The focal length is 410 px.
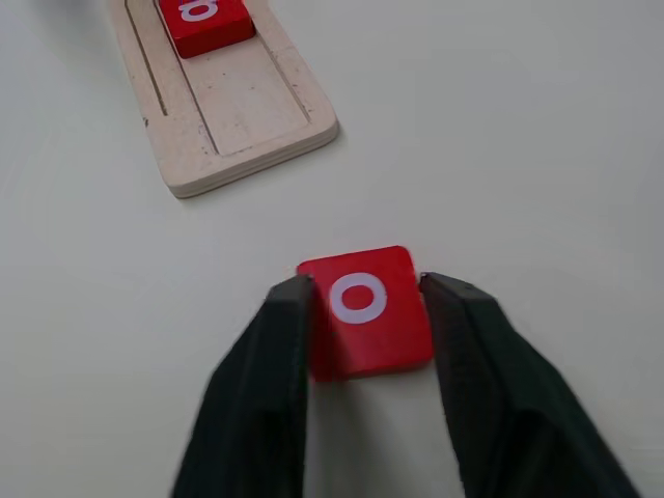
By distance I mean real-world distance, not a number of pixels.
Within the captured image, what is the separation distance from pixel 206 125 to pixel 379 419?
0.10m

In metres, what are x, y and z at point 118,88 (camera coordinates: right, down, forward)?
(-0.078, -0.060, 0.154)

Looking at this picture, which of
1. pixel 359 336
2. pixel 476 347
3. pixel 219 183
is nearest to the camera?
pixel 476 347

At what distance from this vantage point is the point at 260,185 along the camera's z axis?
0.425ft

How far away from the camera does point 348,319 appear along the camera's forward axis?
0.10m

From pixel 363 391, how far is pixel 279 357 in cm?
4.2

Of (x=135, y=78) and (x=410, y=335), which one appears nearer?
(x=410, y=335)

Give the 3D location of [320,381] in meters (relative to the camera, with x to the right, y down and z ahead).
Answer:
(-0.002, 0.030, 0.094)

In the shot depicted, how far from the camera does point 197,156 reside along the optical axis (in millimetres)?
127

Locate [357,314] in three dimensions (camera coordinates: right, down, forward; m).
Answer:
(0.007, 0.016, 0.096)

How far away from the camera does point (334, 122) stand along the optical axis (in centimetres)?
13.2

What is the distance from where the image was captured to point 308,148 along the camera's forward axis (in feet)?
0.44

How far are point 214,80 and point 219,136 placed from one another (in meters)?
0.03

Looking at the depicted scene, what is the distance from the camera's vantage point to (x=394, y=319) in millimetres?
95

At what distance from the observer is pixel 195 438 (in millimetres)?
57

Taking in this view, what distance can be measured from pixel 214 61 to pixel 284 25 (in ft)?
0.12

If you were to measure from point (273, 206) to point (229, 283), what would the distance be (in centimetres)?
2.7

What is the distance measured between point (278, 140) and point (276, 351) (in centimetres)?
8.0

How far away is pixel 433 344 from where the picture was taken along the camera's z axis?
0.09 meters

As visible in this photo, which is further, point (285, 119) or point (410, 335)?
point (285, 119)

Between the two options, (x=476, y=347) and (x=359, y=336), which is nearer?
(x=476, y=347)

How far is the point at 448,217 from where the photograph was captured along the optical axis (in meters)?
0.12

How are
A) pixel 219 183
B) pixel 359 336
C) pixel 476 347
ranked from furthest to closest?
pixel 219 183, pixel 359 336, pixel 476 347
